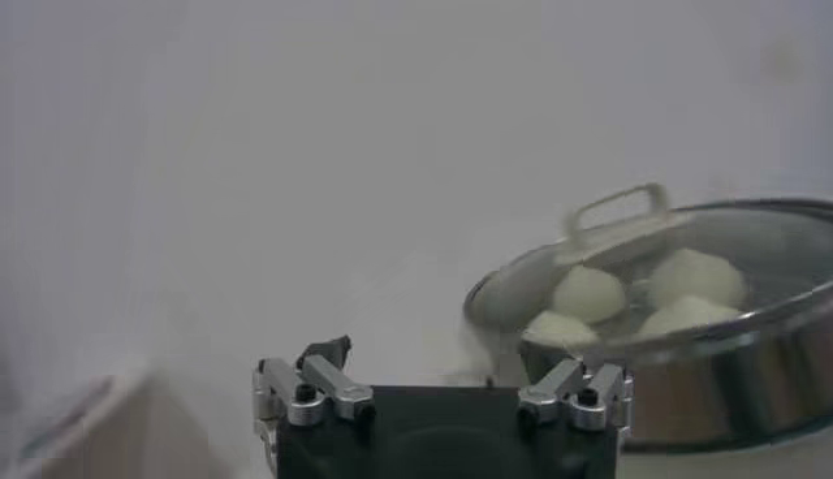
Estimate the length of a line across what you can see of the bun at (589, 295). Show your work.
True size ≈ 6.4 cm
Edge pixels: (559, 284), (622, 308)
Size in the image = sqrt((622 - 559)^2 + (308 - 284)^2) = 67 px
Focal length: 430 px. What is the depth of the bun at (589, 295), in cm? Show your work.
Distance from the camera = focal length * true size / size in the image = 430 * 6.4 / 67 = 41.1 cm
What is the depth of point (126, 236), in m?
0.659
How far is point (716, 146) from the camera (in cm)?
66.9
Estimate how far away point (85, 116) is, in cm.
63.0
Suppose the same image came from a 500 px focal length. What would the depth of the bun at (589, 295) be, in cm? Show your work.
Distance from the camera = focal length * true size / size in the image = 500 * 6.4 / 67 = 47.8 cm
